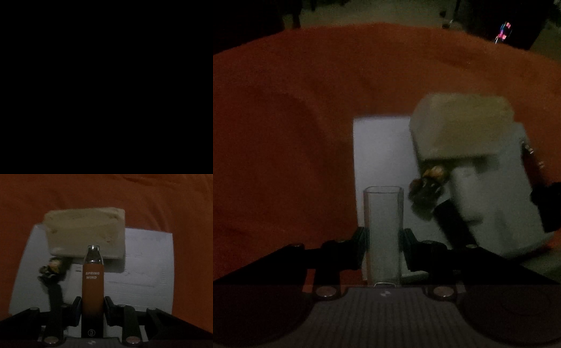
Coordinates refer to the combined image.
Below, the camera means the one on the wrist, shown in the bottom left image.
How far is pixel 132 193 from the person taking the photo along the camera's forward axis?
15.16 inches

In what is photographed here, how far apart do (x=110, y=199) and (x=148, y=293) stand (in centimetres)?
28.2

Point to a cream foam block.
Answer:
[87, 230]

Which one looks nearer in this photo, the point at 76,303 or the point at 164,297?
the point at 76,303

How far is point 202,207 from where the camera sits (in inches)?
13.62

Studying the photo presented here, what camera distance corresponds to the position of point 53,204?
15.81 inches

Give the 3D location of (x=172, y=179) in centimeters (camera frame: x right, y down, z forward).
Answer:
(24.3, -29.5, 40.1)

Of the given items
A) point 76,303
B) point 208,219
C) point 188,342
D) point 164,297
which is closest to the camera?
point 188,342

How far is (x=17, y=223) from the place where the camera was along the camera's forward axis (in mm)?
393

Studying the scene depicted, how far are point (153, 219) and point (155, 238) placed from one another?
0.086 m

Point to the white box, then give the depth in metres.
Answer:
(145,271), 0.262 metres

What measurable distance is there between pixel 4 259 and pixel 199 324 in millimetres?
554

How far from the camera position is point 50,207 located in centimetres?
39.7

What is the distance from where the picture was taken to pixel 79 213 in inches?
8.21

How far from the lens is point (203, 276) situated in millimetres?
270

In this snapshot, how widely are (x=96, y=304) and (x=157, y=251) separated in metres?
0.201

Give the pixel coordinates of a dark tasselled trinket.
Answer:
(54,270)

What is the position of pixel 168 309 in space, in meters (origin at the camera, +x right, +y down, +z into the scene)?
(0.116, 0.087, 0.227)

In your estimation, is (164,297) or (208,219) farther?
(208,219)

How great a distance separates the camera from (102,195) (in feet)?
1.291
